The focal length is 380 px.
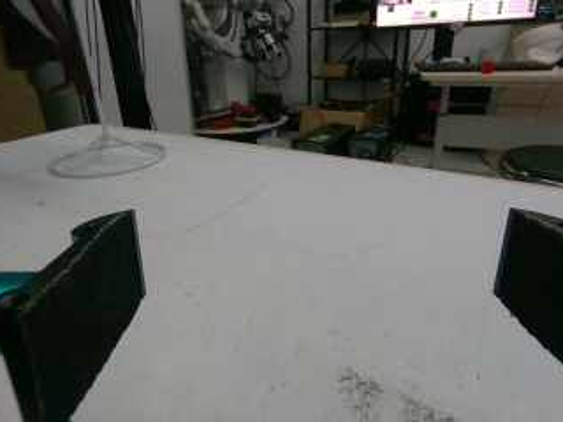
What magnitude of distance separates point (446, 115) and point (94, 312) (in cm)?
180.0

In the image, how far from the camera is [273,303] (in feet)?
0.684

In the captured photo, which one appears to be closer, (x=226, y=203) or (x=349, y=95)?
(x=226, y=203)

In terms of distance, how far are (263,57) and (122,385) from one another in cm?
288.2

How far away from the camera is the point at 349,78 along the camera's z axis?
2911mm

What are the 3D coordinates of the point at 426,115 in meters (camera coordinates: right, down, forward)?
(1.023, -0.676, 2.702)

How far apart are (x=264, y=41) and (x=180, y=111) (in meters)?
1.076

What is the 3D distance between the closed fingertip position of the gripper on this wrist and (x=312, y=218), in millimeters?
191

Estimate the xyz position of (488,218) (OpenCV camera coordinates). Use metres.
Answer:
(0.157, 0.006, 0.292)

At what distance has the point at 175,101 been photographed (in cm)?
199.9

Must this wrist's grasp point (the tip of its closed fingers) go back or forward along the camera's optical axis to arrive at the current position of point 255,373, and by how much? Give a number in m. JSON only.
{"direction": "forward", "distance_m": 0.052}

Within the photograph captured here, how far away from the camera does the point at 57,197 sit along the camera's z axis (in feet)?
1.194

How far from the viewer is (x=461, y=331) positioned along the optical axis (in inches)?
7.23

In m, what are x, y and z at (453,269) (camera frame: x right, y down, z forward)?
(0.104, 0.036, 0.231)

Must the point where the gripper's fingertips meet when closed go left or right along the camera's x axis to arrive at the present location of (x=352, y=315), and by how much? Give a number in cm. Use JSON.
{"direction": "right", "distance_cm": 2.9}

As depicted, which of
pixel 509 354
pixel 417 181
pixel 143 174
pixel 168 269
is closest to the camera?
pixel 509 354

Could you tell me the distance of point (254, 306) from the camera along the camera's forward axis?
206 mm

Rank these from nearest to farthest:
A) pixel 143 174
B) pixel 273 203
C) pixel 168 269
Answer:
1. pixel 168 269
2. pixel 273 203
3. pixel 143 174

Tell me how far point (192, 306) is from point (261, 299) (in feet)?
0.123

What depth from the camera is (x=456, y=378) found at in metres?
0.158

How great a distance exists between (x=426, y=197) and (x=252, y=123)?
2.372 meters

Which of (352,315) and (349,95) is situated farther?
(349,95)

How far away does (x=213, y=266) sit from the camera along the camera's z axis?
24.4 centimetres

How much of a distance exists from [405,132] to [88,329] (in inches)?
116.77

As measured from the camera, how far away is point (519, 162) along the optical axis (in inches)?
38.81

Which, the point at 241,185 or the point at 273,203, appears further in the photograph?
the point at 241,185

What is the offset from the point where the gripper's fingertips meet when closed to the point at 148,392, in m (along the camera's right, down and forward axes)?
(-0.063, 0.067, 0.044)
